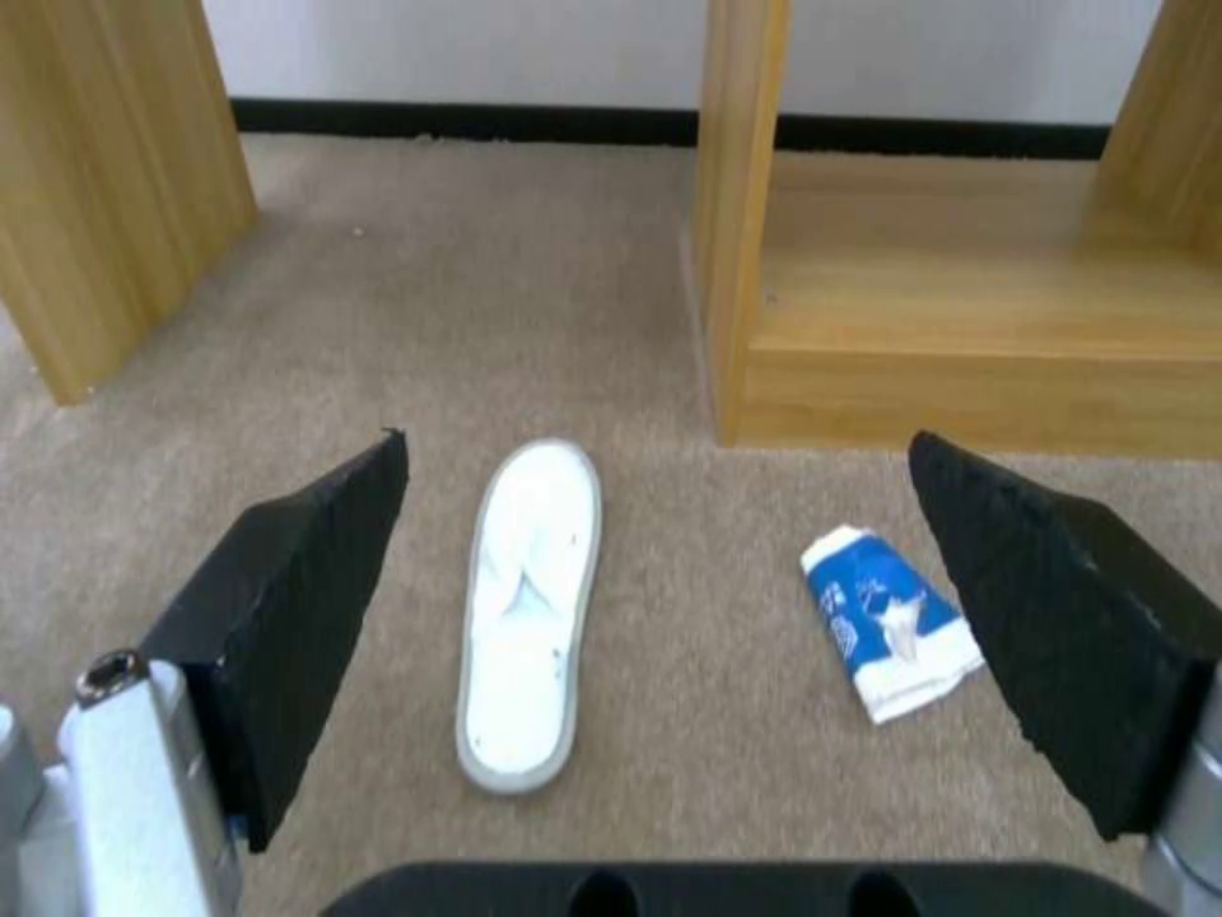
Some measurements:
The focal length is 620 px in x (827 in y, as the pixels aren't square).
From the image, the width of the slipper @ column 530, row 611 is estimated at 92 millimetres.
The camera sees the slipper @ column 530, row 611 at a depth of 470 millimetres.
